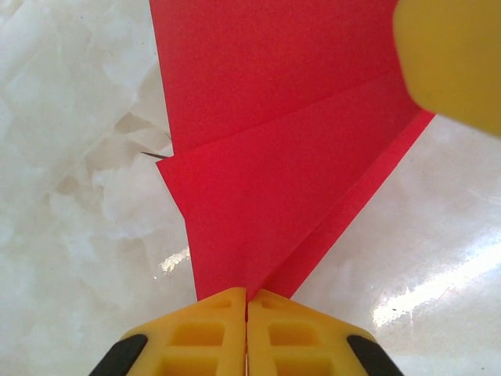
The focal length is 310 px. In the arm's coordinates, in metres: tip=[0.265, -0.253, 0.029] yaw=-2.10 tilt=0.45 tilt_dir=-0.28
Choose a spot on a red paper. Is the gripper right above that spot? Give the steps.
Red paper: pixel (274, 157)
Where the gripper would land: (253, 286)
Offset right in the image ≈ 0.006 m
Offset up in the image ≈ 0.047 m
Image right, in the arm's axes = (cos(yaw), sin(yaw)) = (cos(-2.10), sin(-2.10)) = (-0.505, -0.863)
Image up, in the arm's axes = (-sin(yaw), cos(yaw)) = (0.863, -0.505)
Move = offset right · image right + offset up · image up = 0.006 · (-0.505, -0.863) + 0.047 · (0.863, -0.505) = (0.038, -0.029) m
New position = tip + move = (0.265, -0.253) + (0.038, -0.029) = (0.303, -0.282) m
Length of the move = √(0.038² + (-0.029)²) = 0.048 m
Lined up (within 0.02 m)? 0.048 ≥ 0.02, so no
